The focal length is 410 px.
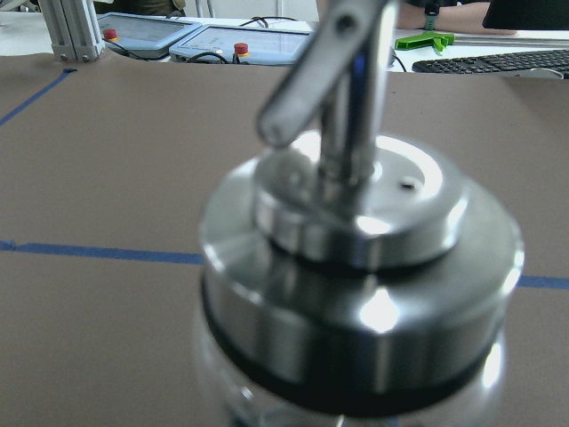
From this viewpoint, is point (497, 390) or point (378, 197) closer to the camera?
point (378, 197)

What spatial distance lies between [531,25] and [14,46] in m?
1.105

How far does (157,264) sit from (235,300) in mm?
188

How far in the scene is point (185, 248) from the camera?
0.996ft

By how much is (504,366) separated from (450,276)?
0.498 feet

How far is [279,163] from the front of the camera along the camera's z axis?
0.139 meters

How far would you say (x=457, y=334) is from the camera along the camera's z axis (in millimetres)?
115

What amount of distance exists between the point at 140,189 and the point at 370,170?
279 mm

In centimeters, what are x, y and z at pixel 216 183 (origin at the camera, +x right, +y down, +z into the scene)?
(-6.2, -2.6, 37.0)

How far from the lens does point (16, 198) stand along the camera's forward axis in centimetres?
34.8

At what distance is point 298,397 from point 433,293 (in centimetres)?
5.0

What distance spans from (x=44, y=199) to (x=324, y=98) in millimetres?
321

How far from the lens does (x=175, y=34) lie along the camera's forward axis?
0.975 m

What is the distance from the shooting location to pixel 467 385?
137 mm

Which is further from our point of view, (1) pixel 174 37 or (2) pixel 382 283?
(1) pixel 174 37

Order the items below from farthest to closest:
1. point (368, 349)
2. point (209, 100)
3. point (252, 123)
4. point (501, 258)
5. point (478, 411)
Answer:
point (209, 100) → point (252, 123) → point (478, 411) → point (501, 258) → point (368, 349)

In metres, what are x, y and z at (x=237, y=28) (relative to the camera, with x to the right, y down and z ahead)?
(-0.119, -0.457, 1.026)

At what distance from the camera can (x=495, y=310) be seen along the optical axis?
0.122 metres

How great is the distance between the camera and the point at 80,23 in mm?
561

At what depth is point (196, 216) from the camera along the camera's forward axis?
0.333m

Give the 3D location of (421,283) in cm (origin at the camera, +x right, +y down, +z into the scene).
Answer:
(3.9, 2.0, 11.7)

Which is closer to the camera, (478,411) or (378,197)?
(378,197)

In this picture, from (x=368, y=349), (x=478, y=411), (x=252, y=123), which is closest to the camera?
(x=368, y=349)
